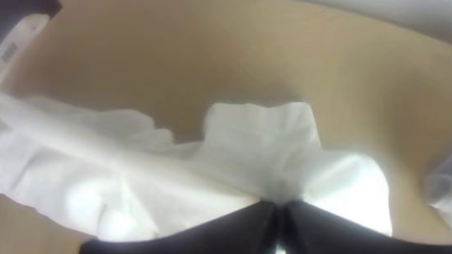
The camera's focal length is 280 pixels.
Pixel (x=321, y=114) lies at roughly 27.7 cm from the camera.
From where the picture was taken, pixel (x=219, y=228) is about 7.0 cm away.
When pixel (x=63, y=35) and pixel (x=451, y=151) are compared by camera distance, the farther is pixel (x=63, y=35).
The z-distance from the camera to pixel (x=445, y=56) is 27.1 cm.
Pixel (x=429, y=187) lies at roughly 18.7 cm from the camera.
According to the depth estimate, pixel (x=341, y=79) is 29.4 cm from the camera.
